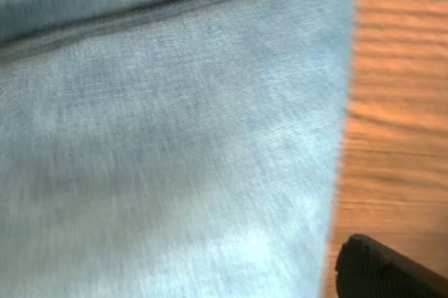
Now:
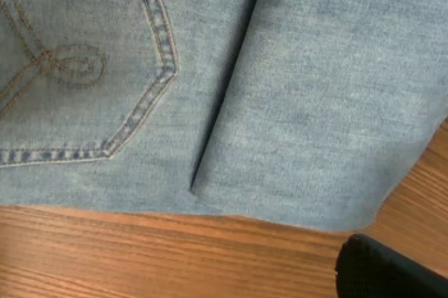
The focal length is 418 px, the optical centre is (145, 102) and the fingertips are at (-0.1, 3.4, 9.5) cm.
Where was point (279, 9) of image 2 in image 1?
out of view
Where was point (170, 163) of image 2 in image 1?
out of view
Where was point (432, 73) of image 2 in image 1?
[262, 200]
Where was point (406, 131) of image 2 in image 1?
[270, 279]
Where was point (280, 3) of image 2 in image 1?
out of view
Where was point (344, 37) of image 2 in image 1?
[106, 206]
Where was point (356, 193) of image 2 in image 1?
out of view
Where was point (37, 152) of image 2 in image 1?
out of view
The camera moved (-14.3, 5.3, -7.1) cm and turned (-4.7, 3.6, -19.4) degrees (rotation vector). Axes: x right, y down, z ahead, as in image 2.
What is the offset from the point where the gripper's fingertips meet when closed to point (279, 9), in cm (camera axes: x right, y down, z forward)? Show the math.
Same point in image 1: out of view, so can't triangulate
Depth ≈ 21.9 cm
Right of the camera = (x − centre x) × depth / focal length = (279 − 145) × 21.9 / 418 = 7.0 cm
Down from the camera = (y − centre y) × depth / focal length = (9 − 102) × 21.9 / 418 = -4.9 cm
From the fingertips = (right, down, depth) − fingertips = (7.0, -4.9, 21.9) − (-0.1, 3.4, 9.5) = (7.1, -8.3, 12.4) cm
Is that point where the fingertips would close? no
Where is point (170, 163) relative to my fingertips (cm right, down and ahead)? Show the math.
Same point in image 1: out of view, so can't triangulate
Depth ≈ 26.2 cm
Right of the camera = (x − centre x) × depth / focal length = (170 − 145) × 26.2 / 418 = 1.6 cm
Down from the camera = (y − centre y) × depth / focal length = (163 − 102) × 26.2 / 418 = 3.8 cm
From the fingertips = (right, down, depth) − fingertips = (1.6, 3.8, 26.2) − (-0.1, 3.4, 9.5) = (1.7, 0.4, 16.7) cm
Is that point where the fingertips would close? no
